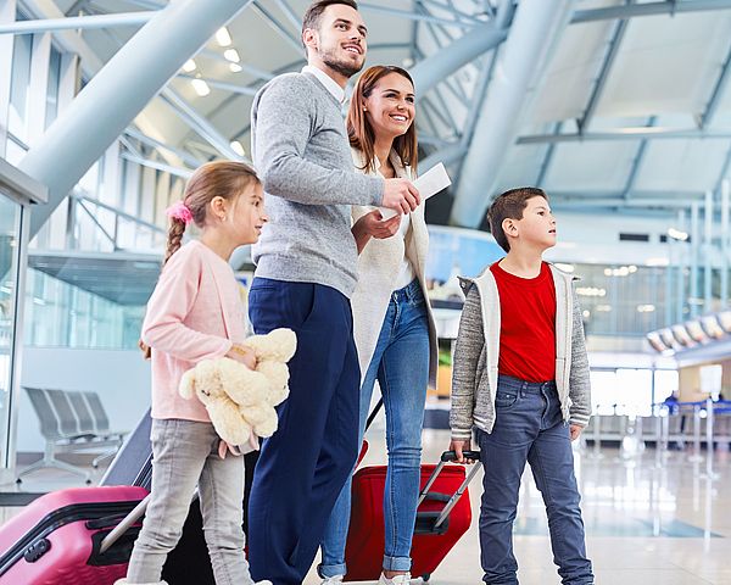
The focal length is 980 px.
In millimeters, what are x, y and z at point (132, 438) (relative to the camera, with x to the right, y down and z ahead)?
(-821, 512, 3451)

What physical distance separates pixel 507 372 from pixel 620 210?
110ft

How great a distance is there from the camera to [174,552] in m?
2.80

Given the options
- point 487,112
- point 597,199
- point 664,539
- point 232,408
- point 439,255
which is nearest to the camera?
point 232,408

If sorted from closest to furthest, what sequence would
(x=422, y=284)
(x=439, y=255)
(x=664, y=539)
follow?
(x=422, y=284), (x=664, y=539), (x=439, y=255)

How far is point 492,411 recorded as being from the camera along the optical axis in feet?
11.0

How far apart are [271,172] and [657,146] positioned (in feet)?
106

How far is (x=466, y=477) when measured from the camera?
365 cm

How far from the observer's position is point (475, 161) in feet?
76.1

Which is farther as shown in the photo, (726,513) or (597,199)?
(597,199)

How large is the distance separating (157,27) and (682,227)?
2378 cm

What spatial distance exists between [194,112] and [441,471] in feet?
52.2

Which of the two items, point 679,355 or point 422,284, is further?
point 679,355

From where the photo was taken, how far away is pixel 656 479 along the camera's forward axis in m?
10.9

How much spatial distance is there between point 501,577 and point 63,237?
17396 millimetres

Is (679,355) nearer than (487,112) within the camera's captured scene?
No

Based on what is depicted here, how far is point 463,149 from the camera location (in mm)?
24750

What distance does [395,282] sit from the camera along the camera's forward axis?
128 inches

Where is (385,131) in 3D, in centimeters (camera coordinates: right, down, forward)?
(7, -55, 332)

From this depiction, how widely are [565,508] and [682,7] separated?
53.9 ft

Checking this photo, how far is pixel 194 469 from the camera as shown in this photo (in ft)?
8.02

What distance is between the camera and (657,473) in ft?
39.6

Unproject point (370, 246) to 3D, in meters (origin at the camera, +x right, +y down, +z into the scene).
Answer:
(0.02, -0.15, 3.24)
